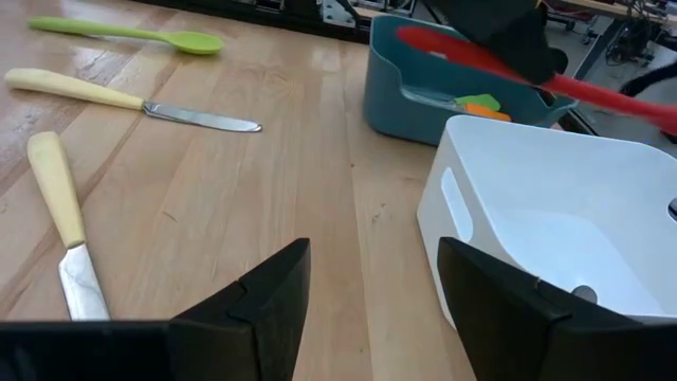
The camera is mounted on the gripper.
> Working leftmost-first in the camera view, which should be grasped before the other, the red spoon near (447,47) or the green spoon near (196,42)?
the green spoon
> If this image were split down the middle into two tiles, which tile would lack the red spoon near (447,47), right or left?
left
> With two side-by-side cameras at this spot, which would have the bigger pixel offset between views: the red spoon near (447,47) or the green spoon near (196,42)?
the red spoon
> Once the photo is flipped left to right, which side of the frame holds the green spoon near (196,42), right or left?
right
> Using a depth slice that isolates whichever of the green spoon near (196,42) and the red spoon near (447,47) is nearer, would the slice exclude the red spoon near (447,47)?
no
